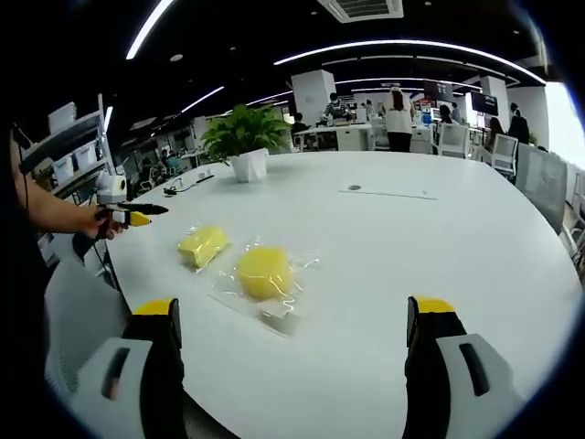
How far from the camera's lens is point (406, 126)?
2016 millimetres

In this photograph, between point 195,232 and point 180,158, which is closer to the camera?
point 195,232

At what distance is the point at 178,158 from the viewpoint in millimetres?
5239

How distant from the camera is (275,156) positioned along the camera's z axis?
4.021ft

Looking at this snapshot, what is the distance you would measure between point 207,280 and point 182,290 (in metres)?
0.06

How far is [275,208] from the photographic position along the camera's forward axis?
0.52m

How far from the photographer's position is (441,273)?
217 mm

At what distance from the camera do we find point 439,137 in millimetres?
1805

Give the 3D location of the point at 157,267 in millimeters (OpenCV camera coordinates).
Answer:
(-316, 120, 353)

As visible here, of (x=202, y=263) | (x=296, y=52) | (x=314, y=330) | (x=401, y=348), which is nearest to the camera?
(x=401, y=348)

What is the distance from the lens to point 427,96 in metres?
2.00

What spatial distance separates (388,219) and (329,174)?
1.237 feet

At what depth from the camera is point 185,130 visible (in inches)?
212.66

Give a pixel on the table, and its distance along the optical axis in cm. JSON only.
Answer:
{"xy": [440, 246], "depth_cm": 26.6}

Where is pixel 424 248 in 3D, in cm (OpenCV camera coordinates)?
(22.6, 5.6, 27.5)

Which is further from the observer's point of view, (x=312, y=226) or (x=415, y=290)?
(x=312, y=226)

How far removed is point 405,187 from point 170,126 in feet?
23.07

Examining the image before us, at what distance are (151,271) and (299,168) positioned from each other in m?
0.70
